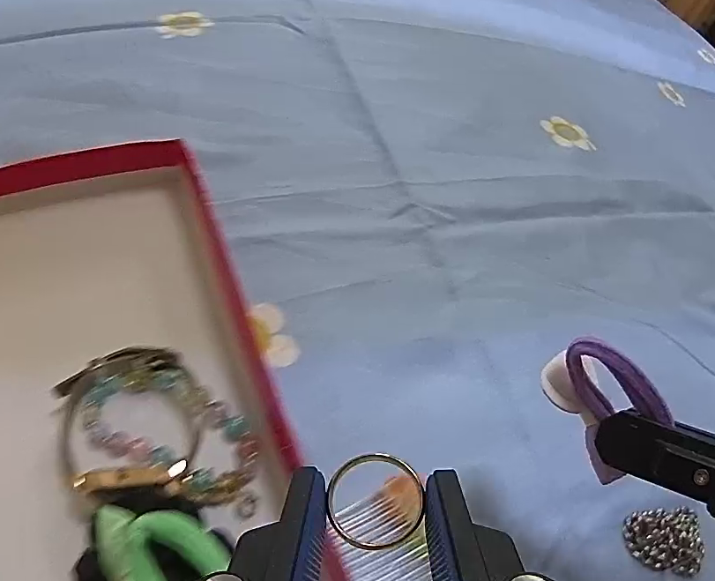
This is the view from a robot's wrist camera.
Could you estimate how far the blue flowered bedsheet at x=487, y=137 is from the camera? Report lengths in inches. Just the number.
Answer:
15.4
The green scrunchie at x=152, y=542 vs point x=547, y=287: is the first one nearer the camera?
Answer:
yes
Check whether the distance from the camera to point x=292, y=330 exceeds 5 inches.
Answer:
yes
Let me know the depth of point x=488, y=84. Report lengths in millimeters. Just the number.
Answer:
448
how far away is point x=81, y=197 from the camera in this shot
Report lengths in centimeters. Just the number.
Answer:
26.6
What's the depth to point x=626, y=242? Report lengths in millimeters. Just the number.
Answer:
364
